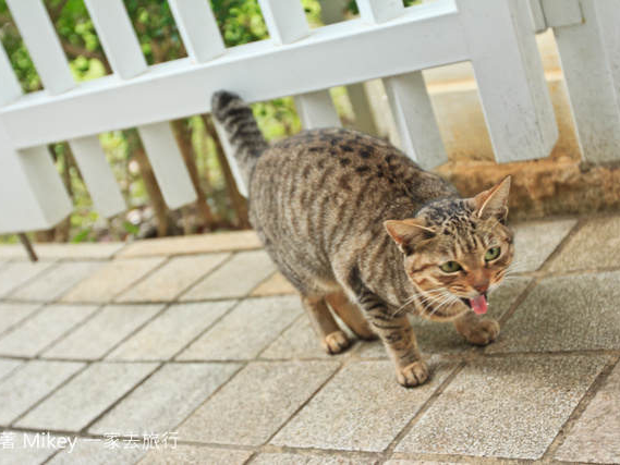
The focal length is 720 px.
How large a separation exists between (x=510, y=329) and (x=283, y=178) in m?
0.98

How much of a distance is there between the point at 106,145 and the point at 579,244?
17.1 feet

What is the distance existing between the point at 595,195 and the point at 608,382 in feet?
3.64

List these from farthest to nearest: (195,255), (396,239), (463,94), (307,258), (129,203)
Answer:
(129,203), (195,255), (463,94), (307,258), (396,239)

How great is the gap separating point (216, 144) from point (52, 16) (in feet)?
4.38

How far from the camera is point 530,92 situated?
8.80 feet

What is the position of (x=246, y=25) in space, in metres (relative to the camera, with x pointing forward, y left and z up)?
(4.31, 0.38, 1.24)

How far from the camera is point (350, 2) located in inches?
138

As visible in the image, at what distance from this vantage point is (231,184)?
492 cm

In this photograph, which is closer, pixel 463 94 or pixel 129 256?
pixel 463 94

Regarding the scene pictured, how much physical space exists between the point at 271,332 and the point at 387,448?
106cm

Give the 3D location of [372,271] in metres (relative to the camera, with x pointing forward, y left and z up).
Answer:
(2.38, -0.21, -0.13)

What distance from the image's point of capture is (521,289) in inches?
106

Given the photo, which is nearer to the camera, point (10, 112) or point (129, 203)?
point (10, 112)

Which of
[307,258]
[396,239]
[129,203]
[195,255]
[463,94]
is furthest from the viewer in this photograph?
[129,203]

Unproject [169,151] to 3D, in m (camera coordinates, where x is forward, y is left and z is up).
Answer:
(3.67, 0.71, 0.41)

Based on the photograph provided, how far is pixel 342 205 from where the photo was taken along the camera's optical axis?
8.19 ft

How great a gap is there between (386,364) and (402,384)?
0.63 feet

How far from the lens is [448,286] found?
7.11ft

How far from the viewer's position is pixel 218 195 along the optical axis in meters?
5.69

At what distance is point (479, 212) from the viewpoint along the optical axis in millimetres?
2108

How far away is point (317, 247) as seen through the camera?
8.53 ft

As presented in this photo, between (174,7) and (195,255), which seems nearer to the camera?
(174,7)
